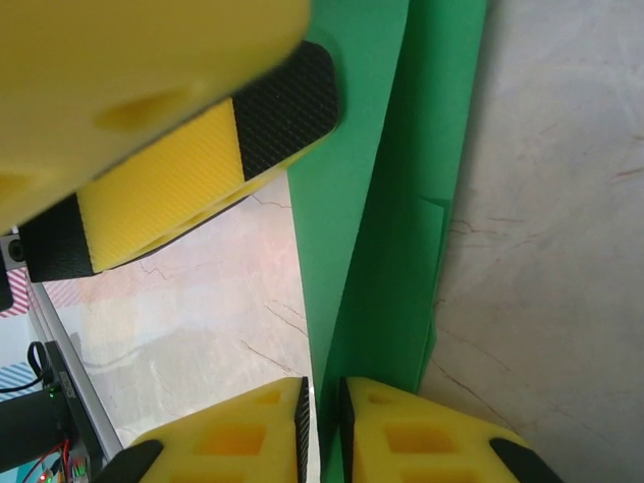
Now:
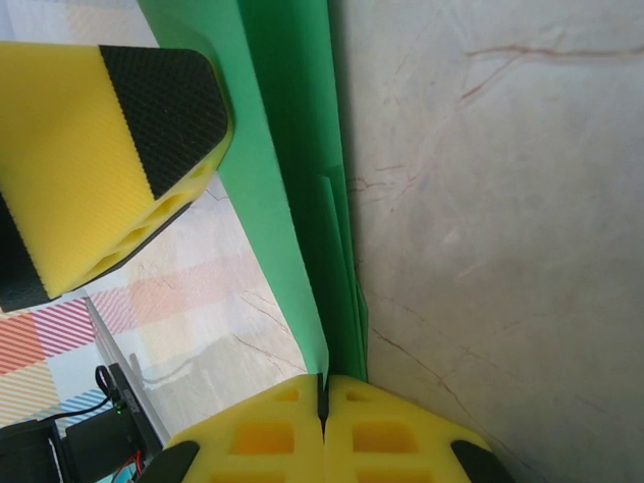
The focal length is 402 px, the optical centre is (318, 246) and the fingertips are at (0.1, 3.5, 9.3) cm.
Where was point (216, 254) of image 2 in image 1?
[242, 257]
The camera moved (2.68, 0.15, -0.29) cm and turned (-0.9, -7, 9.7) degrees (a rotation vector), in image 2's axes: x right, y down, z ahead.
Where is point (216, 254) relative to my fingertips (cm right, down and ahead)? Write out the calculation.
In image 1: (242, 257)
Lens distortion: small
With the camera's turn undone = (242, 257) rotated by (0.9, 7, -9.7) degrees = (294, 259)
Shift in x = 294 − 216 = 78 px
Pixels from centre = 294 − 318 = -24 px
Depth = (focal length × move right − pixels from centre × move ahead) / shift = (402 × 2.68 − (-24) × (-0.29)) / 78 = (1077.36 − 6.96) / 78 = 1070.4 / 78 = 13.7 cm
Right of the camera = (x − centre x) × depth / focal length = (216 − 318) × 13.7 / 402 = -3.5 cm
Down from the camera = (y − centre y) × depth / focal length = (254 − 246) × 13.7 / 402 = 0.3 cm
From the fingertips = (right, down, depth) − fingertips = (-3.5, 0.3, 13.7) − (0.1, 3.5, 9.3) = (-3.6, -3.2, 4.4) cm
Would the fingertips close on that exact spot? no
